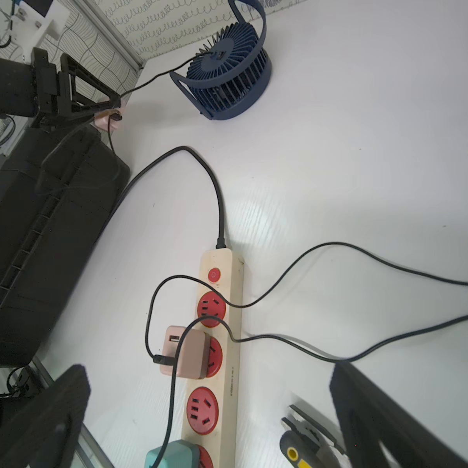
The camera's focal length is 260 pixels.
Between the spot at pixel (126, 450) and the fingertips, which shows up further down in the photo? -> The spot at pixel (126, 450)
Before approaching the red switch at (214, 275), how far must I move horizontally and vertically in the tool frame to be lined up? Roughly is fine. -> Right: 1 centimeter, then down: 10 centimeters
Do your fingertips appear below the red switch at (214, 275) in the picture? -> Yes
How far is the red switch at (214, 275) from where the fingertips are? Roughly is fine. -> About 22 centimeters
